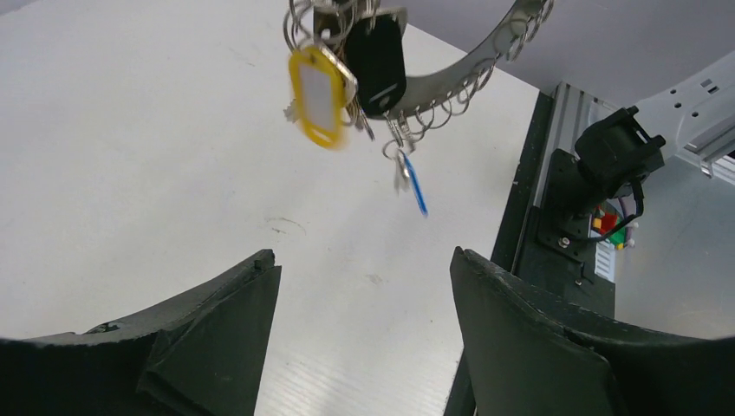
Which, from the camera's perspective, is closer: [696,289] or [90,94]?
[90,94]

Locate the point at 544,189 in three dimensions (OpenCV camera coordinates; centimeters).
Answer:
(25.4, -3.3, 55.3)

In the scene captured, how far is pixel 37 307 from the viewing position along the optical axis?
318 millimetres

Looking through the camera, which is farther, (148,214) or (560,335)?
(148,214)

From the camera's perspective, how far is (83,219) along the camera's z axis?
36.6cm

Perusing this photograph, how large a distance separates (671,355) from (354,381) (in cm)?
33.9

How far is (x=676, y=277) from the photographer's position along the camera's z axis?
520 millimetres

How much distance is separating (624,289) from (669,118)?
220 millimetres

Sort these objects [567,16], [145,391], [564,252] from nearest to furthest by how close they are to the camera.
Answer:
[145,391]
[564,252]
[567,16]

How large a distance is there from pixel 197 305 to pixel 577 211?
538mm

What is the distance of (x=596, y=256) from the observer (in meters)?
0.503

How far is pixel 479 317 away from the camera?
4.40 inches

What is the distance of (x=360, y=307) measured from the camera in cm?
38.8

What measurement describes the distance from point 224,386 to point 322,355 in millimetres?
277

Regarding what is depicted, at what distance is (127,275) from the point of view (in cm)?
34.9

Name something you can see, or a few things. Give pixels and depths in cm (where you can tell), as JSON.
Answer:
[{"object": "black tag", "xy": [377, 54]}, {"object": "blue key", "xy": [415, 184], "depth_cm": 49.2}, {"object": "yellow-headed key", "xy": [319, 94]}]

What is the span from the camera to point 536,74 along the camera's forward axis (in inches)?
29.28

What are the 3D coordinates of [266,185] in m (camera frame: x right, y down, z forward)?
(-0.123, -0.031, 0.438)
